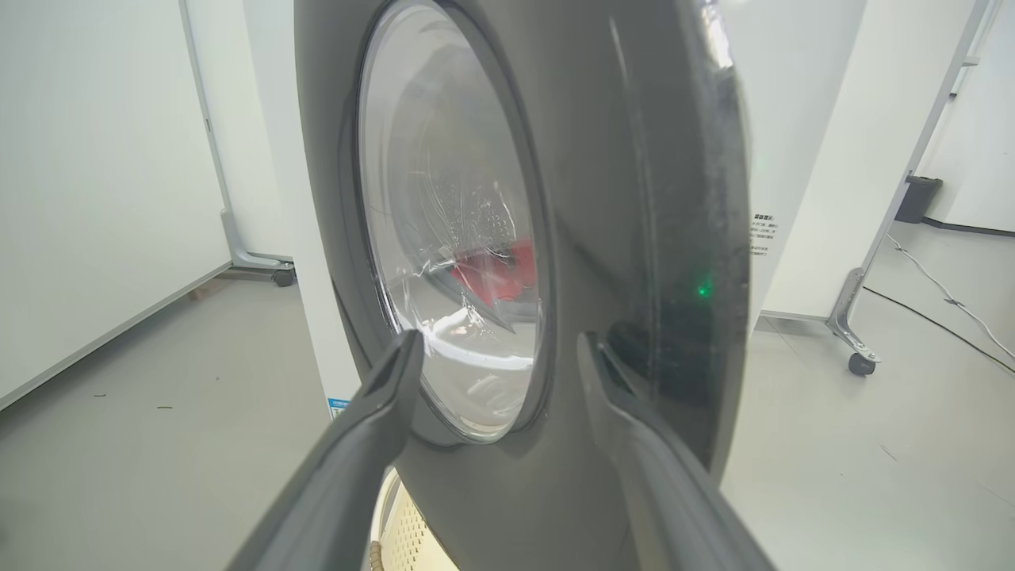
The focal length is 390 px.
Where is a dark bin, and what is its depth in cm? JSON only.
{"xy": [921, 191], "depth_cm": 210.4}
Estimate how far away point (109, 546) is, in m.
0.49
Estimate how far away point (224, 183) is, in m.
1.10
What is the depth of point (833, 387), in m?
0.88
